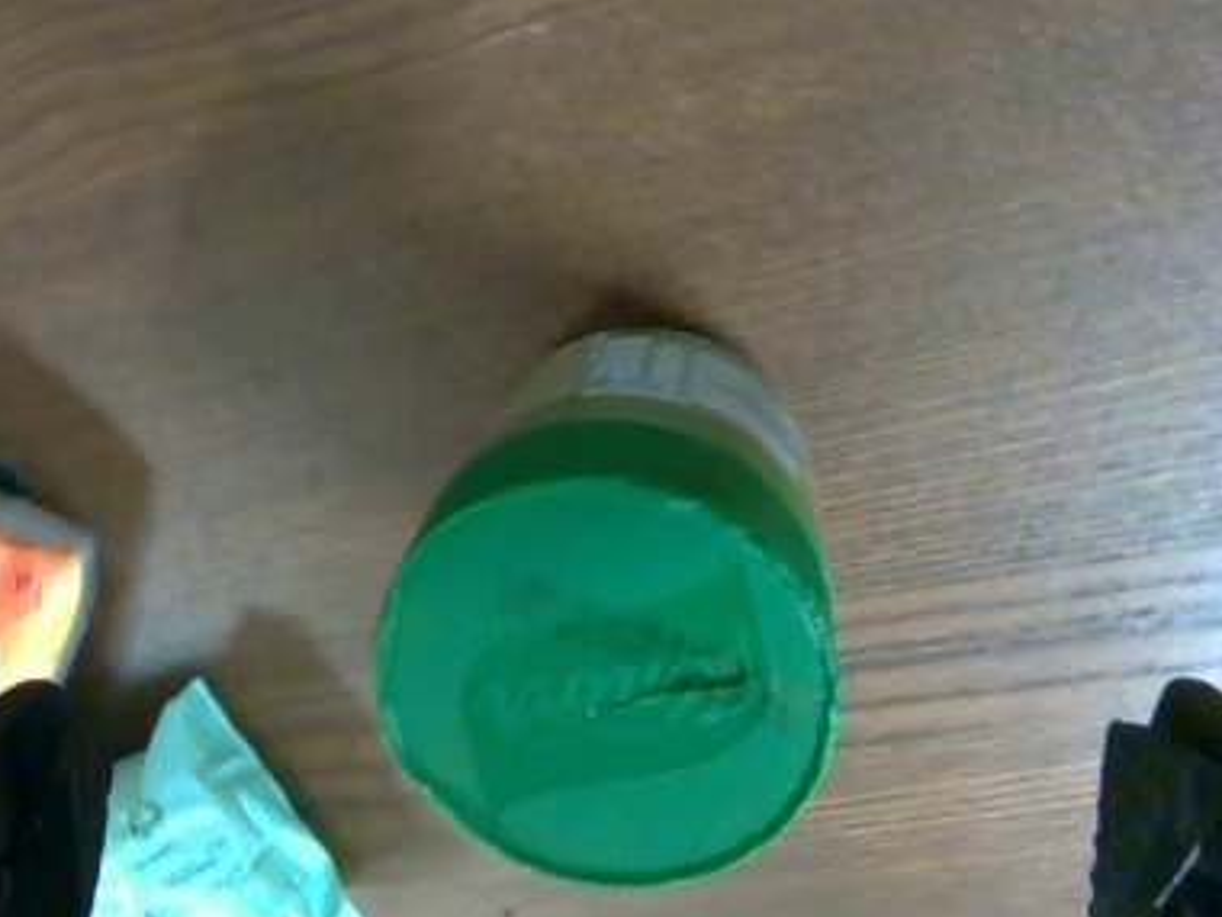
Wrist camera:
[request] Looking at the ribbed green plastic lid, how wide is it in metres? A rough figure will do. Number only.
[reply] 0.06
